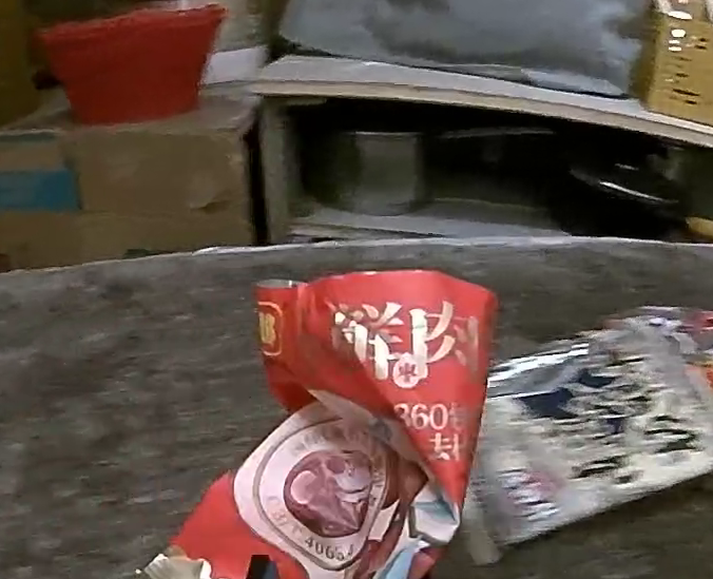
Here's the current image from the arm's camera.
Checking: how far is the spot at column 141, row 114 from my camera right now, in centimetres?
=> 71.5
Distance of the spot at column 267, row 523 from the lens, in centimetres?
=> 11.8
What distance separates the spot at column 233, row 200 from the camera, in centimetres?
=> 65.4
